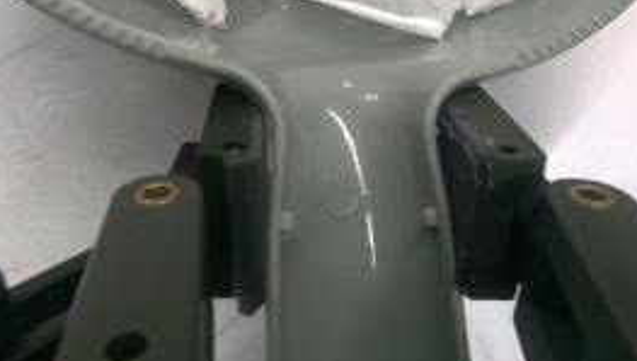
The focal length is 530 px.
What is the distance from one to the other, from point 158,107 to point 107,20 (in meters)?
0.057

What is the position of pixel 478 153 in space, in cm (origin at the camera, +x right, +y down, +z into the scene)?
(2.4, -0.4, 8.0)

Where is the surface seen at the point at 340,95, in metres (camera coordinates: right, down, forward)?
(0.004, -0.016, 0.096)

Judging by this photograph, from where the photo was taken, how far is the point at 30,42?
0.459 ft

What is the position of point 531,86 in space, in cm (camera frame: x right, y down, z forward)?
(6.5, -2.9, 16.1)

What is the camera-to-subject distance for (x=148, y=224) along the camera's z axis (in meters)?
0.068

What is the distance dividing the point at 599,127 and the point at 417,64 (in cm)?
8.8

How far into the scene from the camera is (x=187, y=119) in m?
0.141

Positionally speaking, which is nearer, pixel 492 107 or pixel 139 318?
pixel 139 318

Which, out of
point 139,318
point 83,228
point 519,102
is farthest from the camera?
point 519,102

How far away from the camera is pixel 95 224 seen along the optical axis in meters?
0.128

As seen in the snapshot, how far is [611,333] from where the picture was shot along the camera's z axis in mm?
57

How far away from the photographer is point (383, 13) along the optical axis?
0.353 ft

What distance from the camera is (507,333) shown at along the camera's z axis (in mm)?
137

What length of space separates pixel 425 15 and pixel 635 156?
0.307ft

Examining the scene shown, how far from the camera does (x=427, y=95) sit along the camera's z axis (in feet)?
0.316

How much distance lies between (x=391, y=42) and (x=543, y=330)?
6.3cm

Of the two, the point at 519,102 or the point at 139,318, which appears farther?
the point at 519,102

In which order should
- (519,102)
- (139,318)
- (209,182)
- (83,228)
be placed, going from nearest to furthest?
(139,318), (209,182), (83,228), (519,102)

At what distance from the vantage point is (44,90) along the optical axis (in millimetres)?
137

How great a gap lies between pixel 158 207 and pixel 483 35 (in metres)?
0.075

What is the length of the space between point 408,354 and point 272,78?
0.053 metres

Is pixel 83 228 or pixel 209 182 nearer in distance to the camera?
pixel 209 182
